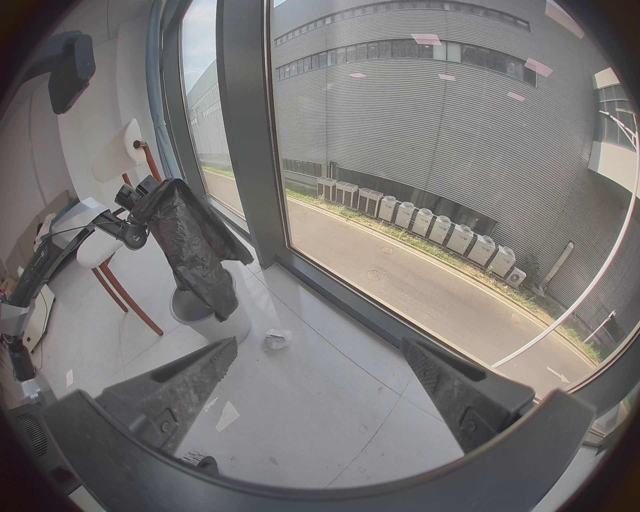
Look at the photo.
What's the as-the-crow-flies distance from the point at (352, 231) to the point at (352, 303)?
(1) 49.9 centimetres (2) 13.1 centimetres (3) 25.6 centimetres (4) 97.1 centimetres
(3) 25.6 centimetres
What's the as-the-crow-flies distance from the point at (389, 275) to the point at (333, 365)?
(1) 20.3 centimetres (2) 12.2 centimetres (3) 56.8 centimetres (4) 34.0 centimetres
(4) 34.0 centimetres
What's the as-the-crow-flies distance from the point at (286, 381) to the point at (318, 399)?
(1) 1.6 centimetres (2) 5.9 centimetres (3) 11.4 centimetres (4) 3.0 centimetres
(3) 11.4 centimetres
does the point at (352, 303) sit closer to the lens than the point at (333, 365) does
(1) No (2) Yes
(1) No
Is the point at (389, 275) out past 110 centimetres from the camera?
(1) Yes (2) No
(2) No
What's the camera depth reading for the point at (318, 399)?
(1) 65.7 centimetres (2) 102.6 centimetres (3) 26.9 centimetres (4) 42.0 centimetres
(4) 42.0 centimetres
